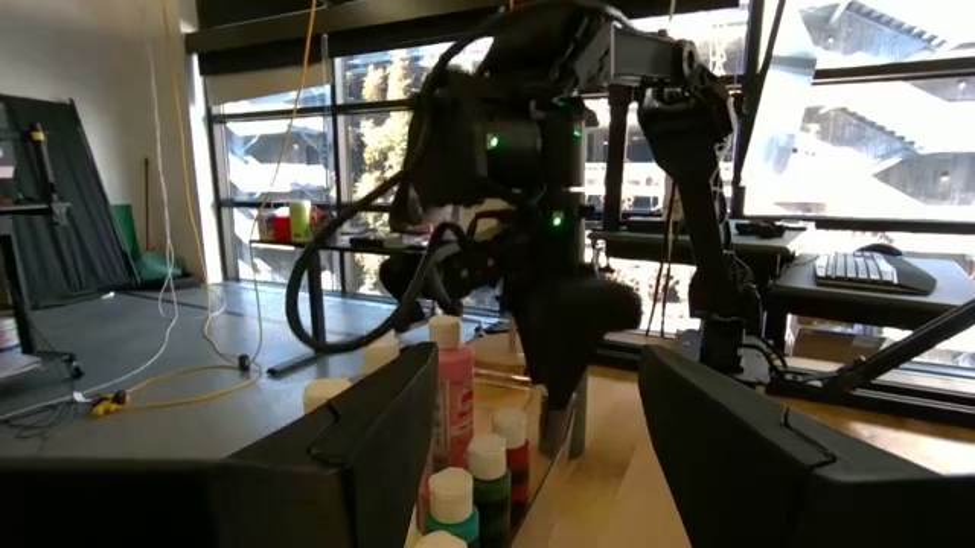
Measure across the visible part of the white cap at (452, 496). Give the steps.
Physical size ≈ 2.4 cm
Edge pixels: (431, 496), (471, 496)
Size in the image = 471 − 431 = 40 px
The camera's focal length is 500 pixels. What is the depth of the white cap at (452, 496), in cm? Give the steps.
Depth = focal length × physical size / size in the image = 500 × 2.4 / 40 = 30.0 cm
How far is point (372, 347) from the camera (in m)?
0.361
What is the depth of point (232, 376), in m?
2.768
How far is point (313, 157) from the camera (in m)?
4.159
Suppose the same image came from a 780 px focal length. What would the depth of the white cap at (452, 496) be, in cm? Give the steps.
Depth = focal length × physical size / size in the image = 780 × 2.4 / 40 = 46.8 cm
